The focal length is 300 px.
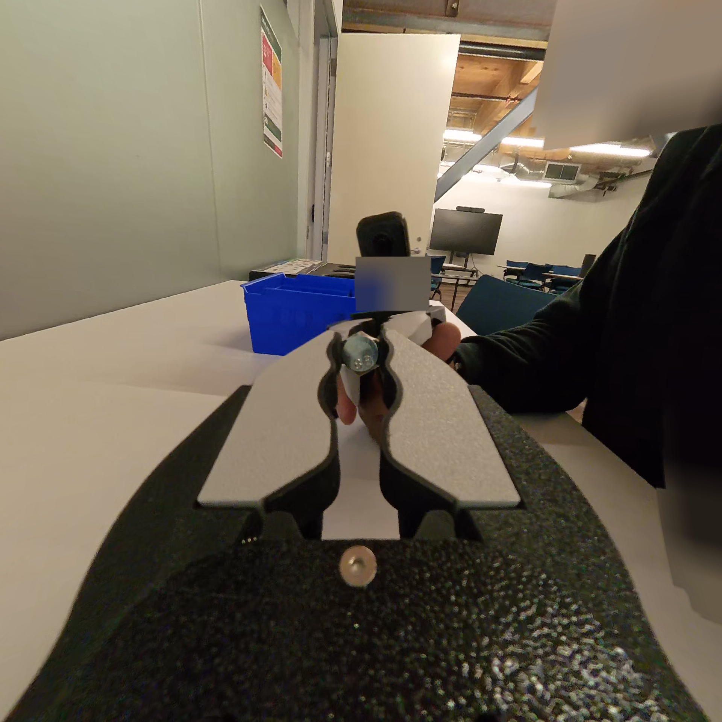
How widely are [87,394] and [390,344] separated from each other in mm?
349

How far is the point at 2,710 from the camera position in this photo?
0.109 meters

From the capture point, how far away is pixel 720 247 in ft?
0.726

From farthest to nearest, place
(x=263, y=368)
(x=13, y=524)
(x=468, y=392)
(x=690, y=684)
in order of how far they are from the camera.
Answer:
(x=263, y=368) > (x=13, y=524) > (x=690, y=684) > (x=468, y=392)

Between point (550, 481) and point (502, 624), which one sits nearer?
point (502, 624)

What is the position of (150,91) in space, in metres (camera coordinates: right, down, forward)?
(-0.444, -0.569, 0.638)

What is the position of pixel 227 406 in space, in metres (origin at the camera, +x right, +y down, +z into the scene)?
(-0.039, 0.013, 0.088)

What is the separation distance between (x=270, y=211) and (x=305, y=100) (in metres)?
0.820

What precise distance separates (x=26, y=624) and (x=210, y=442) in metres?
0.154

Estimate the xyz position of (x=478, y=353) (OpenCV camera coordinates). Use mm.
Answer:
(136, -9, 350)

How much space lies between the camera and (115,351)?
1.354 ft

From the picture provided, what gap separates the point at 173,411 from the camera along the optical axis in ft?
0.968

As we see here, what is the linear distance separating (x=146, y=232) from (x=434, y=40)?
2833 mm

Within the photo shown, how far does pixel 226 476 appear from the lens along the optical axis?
0.224 ft

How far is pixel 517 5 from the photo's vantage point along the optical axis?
2532 mm

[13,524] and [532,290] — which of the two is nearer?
[13,524]

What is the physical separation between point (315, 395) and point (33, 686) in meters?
0.068

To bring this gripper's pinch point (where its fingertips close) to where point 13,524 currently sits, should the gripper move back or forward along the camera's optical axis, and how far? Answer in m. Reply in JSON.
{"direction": "forward", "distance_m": 0.030}

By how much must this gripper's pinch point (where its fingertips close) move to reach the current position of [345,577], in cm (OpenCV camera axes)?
(-0.2, 4.5, -9.5)

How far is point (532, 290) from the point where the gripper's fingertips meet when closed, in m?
0.829

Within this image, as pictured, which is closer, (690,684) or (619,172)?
(690,684)

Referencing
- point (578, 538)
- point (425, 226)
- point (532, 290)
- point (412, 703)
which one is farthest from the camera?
point (425, 226)

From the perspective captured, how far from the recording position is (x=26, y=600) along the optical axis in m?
0.140

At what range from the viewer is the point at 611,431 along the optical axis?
318 millimetres

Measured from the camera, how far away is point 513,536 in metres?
0.058

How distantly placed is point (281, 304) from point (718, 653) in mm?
451

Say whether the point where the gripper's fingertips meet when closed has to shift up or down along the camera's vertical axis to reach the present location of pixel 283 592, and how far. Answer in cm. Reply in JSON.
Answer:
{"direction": "down", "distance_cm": 4.5}
